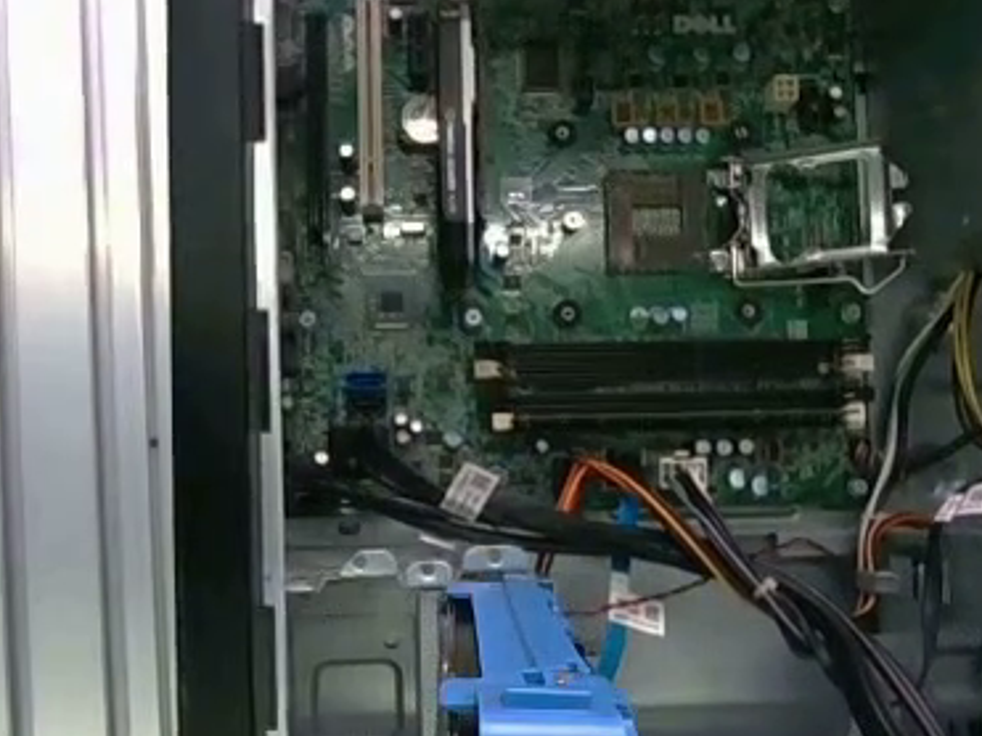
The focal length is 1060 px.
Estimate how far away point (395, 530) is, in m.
0.429
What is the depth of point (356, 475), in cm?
41.2
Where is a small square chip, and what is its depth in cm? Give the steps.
Pixel: (655, 210)
Edges: (608, 224), (708, 220)
Size in pixels = sqrt((708 - 608)^2 + (224 - 220)^2) = 100 px
Physical size: about 4.2 cm
Distance from the camera = focal length * physical size / size in pixels = 1060 * 4.2 / 100 = 44.5 cm
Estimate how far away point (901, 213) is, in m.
0.409
